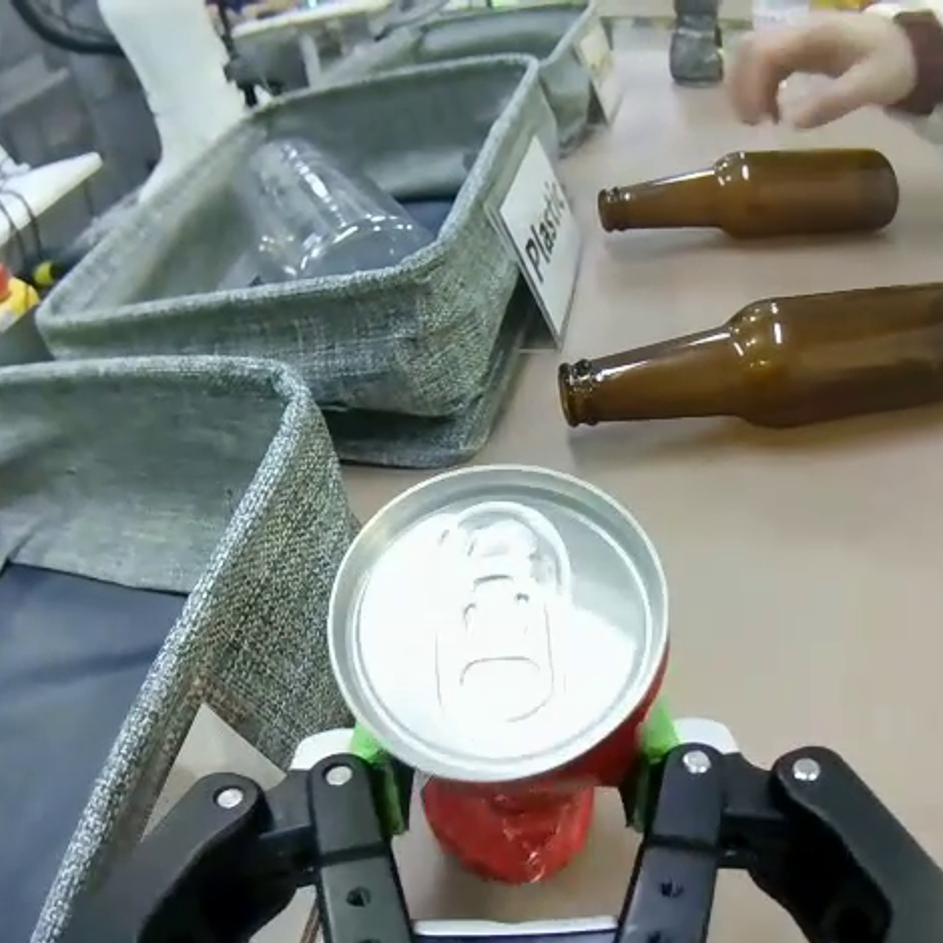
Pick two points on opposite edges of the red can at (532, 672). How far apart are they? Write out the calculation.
Real span ≈ 6.4 cm
Opposite edges: (409, 492), (608, 784)
Span in pixels = √((608 - 409)² + (784 - 492)²) = 353 px
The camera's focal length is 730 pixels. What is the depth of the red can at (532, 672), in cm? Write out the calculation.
Distance from the camera = focal length · real span / span in pixels = 730 · 6.4 / 353 = 13.2 cm
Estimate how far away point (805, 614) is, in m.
0.235
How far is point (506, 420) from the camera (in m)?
0.327
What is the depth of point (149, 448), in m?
0.266
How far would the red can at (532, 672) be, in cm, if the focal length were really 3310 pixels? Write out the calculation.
Distance from the camera = focal length · real span / span in pixels = 3310 · 6.4 / 353 = 60.0 cm
